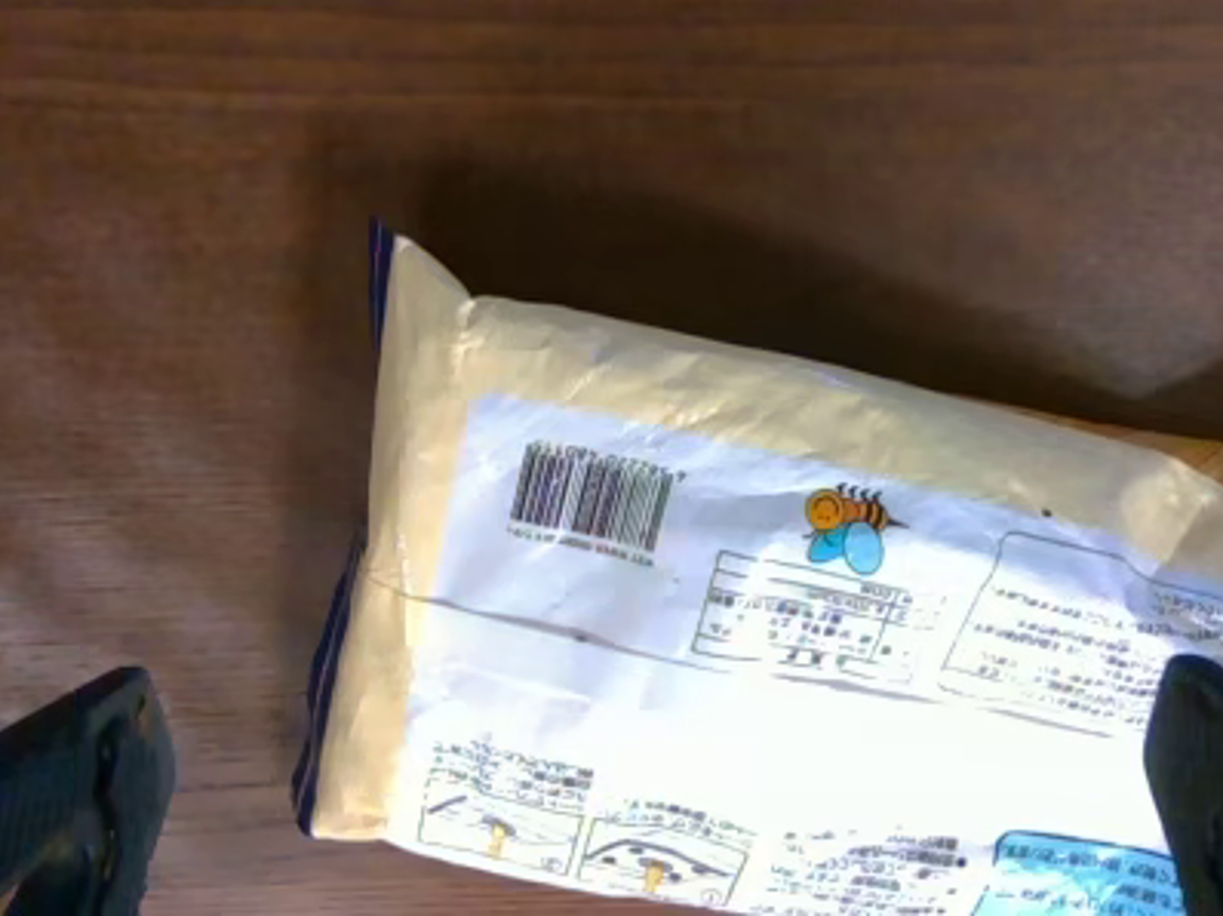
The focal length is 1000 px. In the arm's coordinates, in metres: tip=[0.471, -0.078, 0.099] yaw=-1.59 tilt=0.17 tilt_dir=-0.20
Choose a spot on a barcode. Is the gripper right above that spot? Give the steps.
Barcode: at (591, 496)
Going straight down, the gripper lands at: (650, 450)
Error right in the picture ≈ -0.010 m
Error up in the picture ≈ -0.008 m
Picture right, in the arm's axes = (cos(yaw), sin(yaw)) = (cos(-1.59), sin(-1.59)) = (-0.019, -1.000)
Picture up, in the arm's axes = (-sin(yaw), cos(yaw)) = (1.000, -0.019)
Move = error right × picture right + error up × picture up = -0.010 × (-0.019, -1.000) + (-0.008) × (1.000, -0.019) = (-0.008, 0.010) m
Target = tip + move = (0.471, -0.078) + (-0.008, 0.010) = (0.463, -0.068) m
Distance to move = √((-0.008)² + 0.010²) = 0.013 m
Lined up (within 0.02 m)? 0.013 < 0.02, so yes
